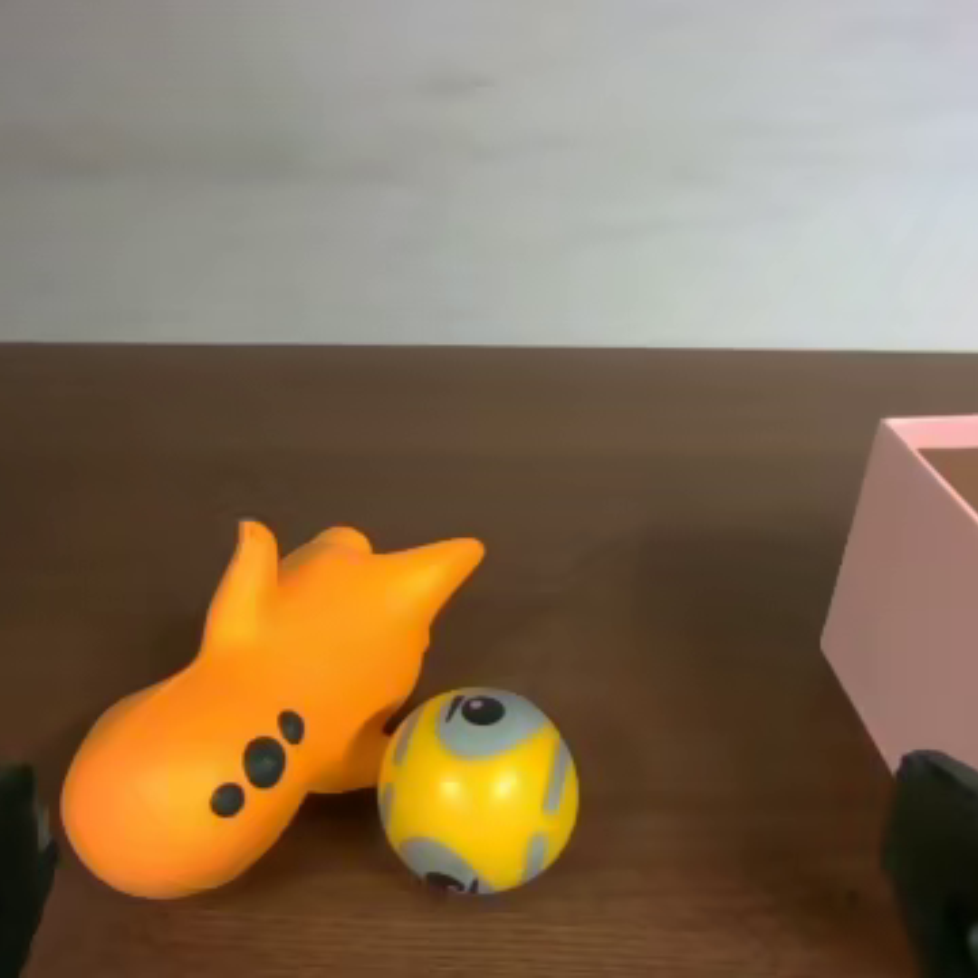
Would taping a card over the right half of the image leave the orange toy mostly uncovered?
yes
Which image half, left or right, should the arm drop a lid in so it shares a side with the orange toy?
left
